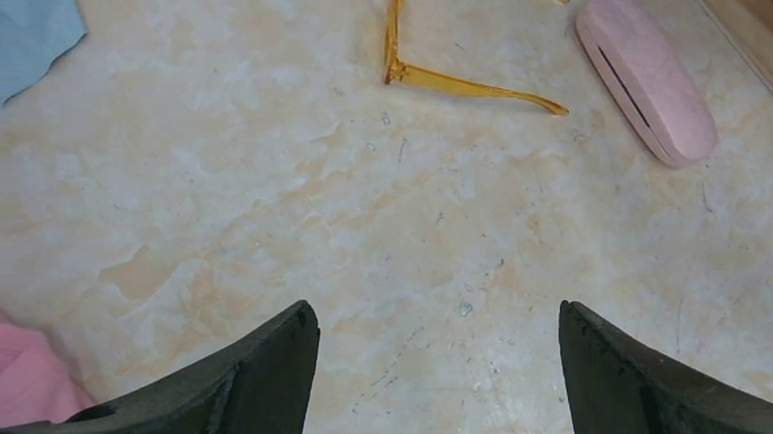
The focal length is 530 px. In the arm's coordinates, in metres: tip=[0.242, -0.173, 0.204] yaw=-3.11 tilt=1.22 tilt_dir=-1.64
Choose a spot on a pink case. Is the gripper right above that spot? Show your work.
Pink case: at (638, 66)
Spot straight below the gripper: (365, 376)
Offset right in the image ≈ 0.195 m
Offset up in the image ≈ 0.235 m
Image right, in the arm's axes = (cos(yaw), sin(yaw)) = (cos(-3.11), sin(-3.11)) = (-1.000, -0.032)
Image up, in the arm's axes = (-sin(yaw), cos(yaw)) = (0.032, -1.000)
Move = offset right × image right + offset up × image up = 0.195 × (-1.000, -0.032) + 0.235 × (0.032, -1.000) = (-0.187, -0.241) m
New position = tip + move = (0.242, -0.173) + (-0.187, -0.241) = (0.055, -0.414) m
Length of the move = √((-0.187)² + (-0.241)²) = 0.305 m
Lined up (within 0.02 m)? 0.305 ≥ 0.02, so no
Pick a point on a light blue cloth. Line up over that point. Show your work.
Light blue cloth: at (40, 16)
Spot straight below the gripper: (365, 376)
Offset right in the image ≈ -0.215 m
Offset up in the image ≈ 0.212 m
Image right, in the arm's axes = (cos(yaw), sin(yaw)) = (cos(-3.11), sin(-3.11)) = (-1.000, -0.032)
Image up, in the arm's axes = (-sin(yaw), cos(yaw)) = (0.032, -1.000)
Move = offset right × image right + offset up × image up = -0.215 × (-1.000, -0.032) + 0.212 × (0.032, -1.000) = (0.222, -0.205) m
New position = tip + move = (0.242, -0.173) + (0.222, -0.205) = (0.464, -0.378) m
Length of the move = √(0.222² + (-0.205)²) = 0.302 m
Lined up to begin with (within 0.02 m)? 0.302 ≥ 0.02, so no
